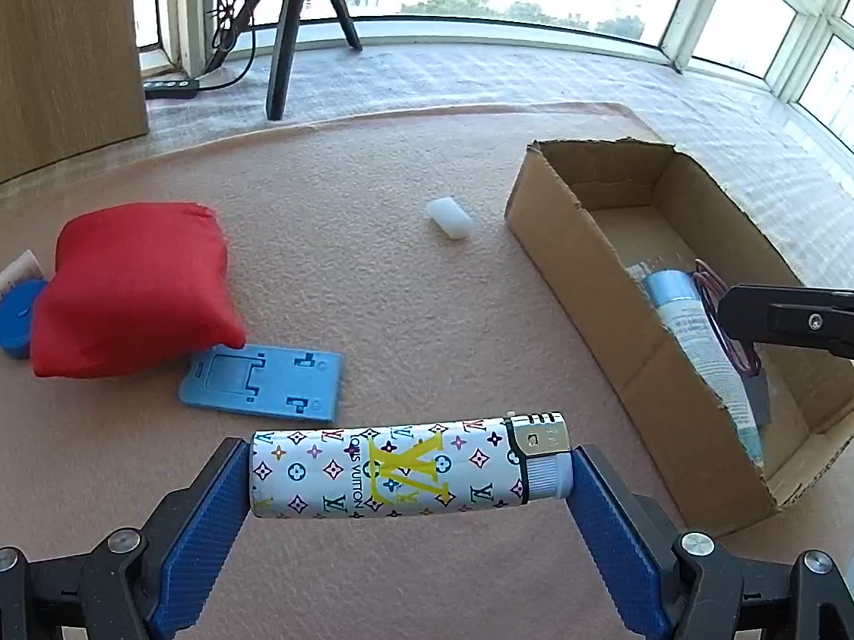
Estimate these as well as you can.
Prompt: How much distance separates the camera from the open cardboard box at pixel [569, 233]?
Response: I'd estimate 25.0 centimeters.

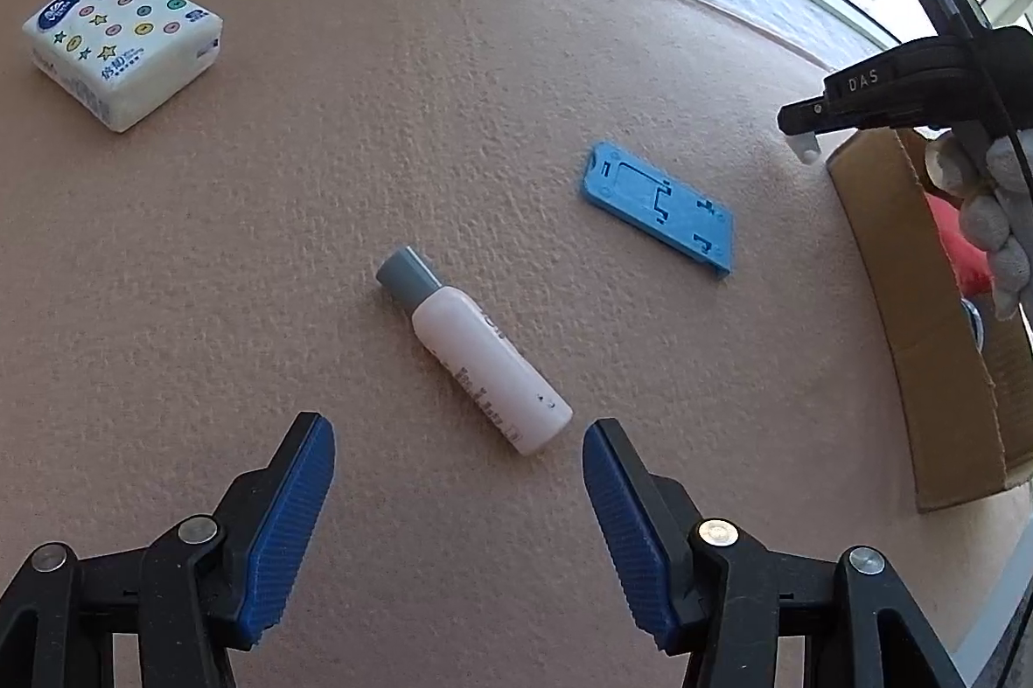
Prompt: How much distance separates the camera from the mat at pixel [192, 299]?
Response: I'd estimate 14.8 centimeters.

